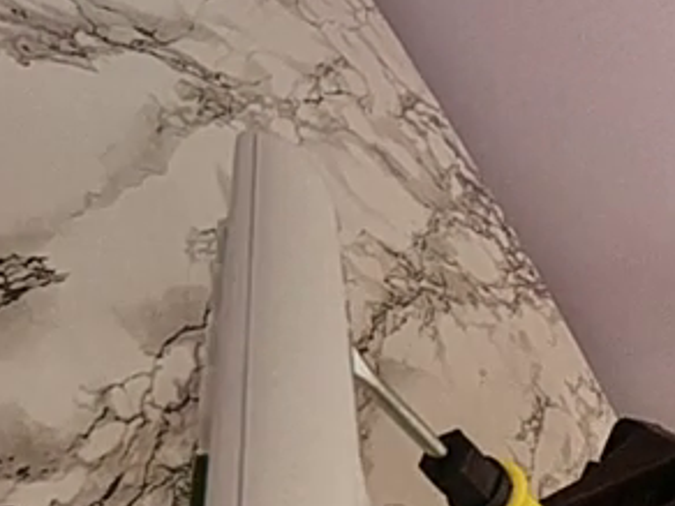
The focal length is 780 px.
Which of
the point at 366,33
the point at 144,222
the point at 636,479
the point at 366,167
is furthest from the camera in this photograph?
the point at 366,33

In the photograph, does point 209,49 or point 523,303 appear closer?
point 209,49

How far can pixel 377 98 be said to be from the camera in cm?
63.6

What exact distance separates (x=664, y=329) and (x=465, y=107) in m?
0.307

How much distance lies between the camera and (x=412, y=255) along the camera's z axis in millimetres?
524

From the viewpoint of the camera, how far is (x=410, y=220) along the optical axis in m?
0.553

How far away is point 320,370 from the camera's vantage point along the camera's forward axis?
0.100m

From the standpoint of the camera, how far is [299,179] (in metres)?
0.137

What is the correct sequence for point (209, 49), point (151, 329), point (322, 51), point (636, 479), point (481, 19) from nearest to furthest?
1. point (636, 479)
2. point (151, 329)
3. point (209, 49)
4. point (322, 51)
5. point (481, 19)

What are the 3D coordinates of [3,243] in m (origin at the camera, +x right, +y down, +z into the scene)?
(-0.114, -0.002, 0.250)

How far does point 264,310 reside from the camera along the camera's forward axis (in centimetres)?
10.6

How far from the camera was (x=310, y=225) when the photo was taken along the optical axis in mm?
127

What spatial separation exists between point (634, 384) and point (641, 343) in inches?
1.71

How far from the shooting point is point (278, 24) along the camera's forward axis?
1.797ft

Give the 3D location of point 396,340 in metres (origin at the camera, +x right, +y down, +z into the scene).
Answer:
(0.033, 0.050, 0.440)

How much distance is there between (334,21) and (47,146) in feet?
1.344

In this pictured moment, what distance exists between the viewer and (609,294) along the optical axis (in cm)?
75.3

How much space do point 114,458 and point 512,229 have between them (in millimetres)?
563

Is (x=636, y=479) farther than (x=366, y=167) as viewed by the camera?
No

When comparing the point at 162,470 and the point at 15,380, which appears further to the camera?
the point at 162,470

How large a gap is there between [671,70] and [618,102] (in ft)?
0.207

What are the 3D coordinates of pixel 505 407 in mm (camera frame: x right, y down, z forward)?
(113, 105, 516)

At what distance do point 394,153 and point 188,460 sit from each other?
1.222ft
